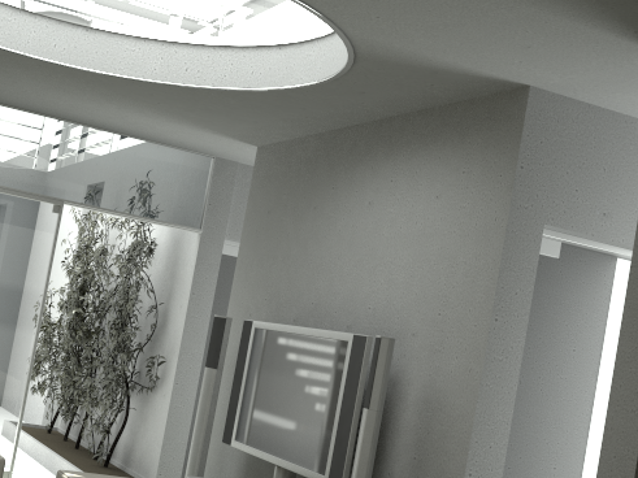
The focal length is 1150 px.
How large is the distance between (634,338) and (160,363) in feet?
17.1

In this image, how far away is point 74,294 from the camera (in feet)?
32.8

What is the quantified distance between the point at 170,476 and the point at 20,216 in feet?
7.48

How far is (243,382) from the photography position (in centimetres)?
694

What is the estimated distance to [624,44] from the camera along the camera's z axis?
4.51 m

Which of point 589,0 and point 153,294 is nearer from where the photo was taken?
point 589,0

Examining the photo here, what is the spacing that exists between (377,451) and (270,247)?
6.88ft

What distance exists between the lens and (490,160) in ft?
18.0

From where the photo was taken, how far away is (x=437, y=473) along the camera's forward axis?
5325mm

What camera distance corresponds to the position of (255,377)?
22.3ft

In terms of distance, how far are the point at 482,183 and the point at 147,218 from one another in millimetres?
3705

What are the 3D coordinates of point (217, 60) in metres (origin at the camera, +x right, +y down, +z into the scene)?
(-0.57, -1.00, 6.46)

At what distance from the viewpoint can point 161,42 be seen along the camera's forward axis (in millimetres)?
6560

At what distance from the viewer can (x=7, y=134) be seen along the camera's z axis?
8.18 m

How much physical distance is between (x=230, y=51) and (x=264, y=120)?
790 mm

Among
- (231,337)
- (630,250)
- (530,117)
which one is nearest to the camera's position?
(530,117)

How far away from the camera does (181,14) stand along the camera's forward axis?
6.11 m

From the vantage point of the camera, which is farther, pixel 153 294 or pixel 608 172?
pixel 153 294

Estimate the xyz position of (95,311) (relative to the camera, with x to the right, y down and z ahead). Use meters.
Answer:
(-2.02, 0.65, 10.28)

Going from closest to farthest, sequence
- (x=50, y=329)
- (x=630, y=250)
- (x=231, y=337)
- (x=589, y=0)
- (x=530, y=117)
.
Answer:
(x=589, y=0) → (x=530, y=117) → (x=630, y=250) → (x=231, y=337) → (x=50, y=329)

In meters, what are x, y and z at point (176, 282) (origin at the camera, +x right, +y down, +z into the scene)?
(-1.14, 0.35, 9.12)

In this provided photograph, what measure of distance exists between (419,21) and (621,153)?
1.44 m

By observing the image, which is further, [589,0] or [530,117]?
[530,117]
